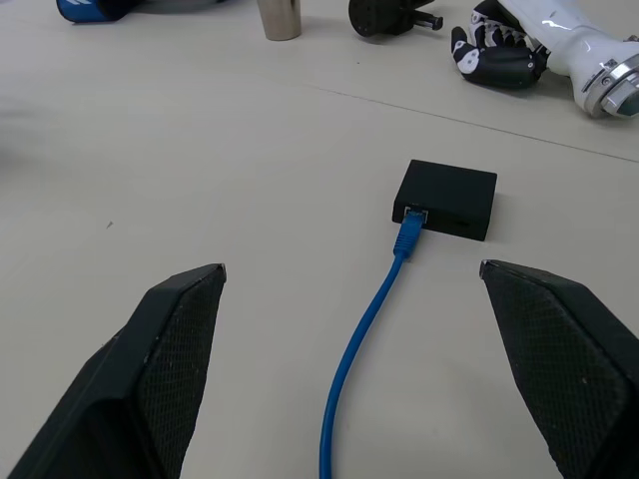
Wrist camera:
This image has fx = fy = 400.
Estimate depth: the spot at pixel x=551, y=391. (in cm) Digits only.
7.3
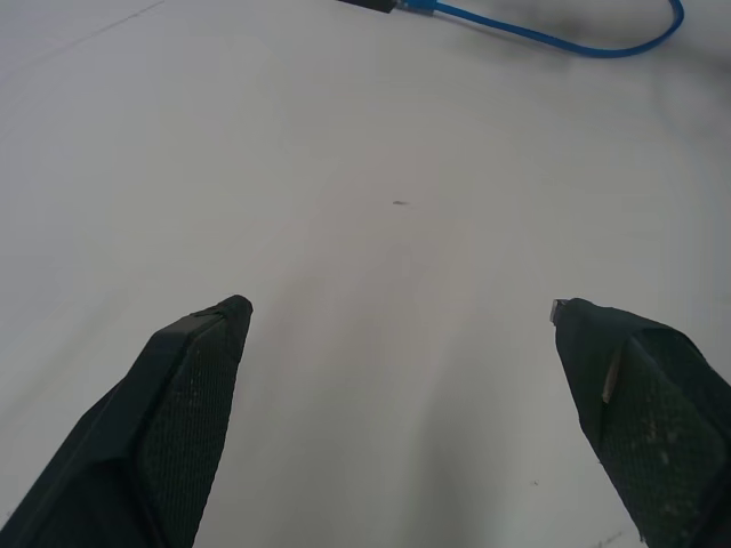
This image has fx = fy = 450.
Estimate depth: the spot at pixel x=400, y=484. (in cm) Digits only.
14.1
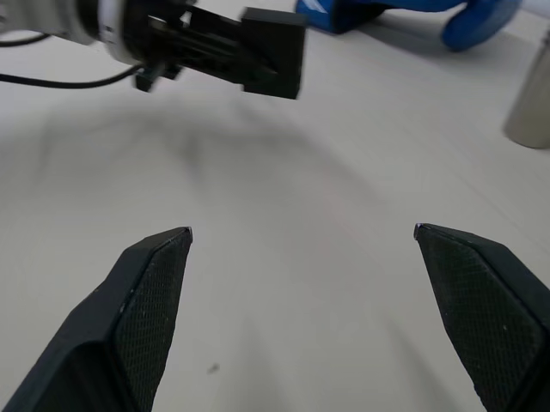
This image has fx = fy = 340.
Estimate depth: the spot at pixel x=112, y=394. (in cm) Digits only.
6.1
